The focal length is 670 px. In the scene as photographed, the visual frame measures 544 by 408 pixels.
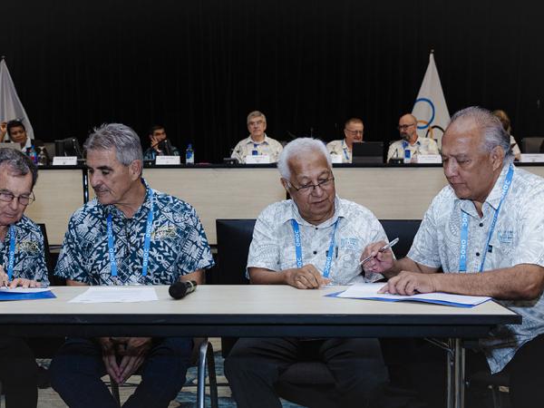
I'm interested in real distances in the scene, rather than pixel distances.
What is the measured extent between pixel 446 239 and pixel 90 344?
4.15ft

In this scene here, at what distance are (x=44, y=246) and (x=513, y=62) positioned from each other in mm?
8543

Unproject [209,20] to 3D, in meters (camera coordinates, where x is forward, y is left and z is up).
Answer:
(9.44, 0.88, 2.60)

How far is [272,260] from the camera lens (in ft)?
8.15

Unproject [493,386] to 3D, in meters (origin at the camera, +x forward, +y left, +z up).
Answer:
(2.12, -0.69, -0.57)

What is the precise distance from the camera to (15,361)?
217 cm

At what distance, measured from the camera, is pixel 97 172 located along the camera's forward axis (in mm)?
2407

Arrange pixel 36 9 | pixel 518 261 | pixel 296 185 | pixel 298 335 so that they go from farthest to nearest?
pixel 36 9, pixel 296 185, pixel 518 261, pixel 298 335

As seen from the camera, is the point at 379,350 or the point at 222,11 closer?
the point at 379,350

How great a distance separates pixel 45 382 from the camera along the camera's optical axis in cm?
220

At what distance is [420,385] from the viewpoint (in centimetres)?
229

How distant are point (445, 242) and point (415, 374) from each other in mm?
463

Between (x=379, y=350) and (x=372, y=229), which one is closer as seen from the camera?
(x=379, y=350)

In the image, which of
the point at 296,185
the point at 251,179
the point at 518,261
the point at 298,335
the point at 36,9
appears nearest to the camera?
the point at 298,335

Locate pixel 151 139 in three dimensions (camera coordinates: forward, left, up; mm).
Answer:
(7618, 1377, 743)

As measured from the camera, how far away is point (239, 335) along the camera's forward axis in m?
1.63

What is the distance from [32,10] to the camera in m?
9.38

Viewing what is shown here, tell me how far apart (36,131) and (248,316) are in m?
8.76

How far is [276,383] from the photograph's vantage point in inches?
83.0

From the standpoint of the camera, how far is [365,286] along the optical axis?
2116 mm

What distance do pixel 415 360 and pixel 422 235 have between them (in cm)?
45

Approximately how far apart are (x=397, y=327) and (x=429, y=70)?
7977mm

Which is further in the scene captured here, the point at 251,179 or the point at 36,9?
the point at 36,9
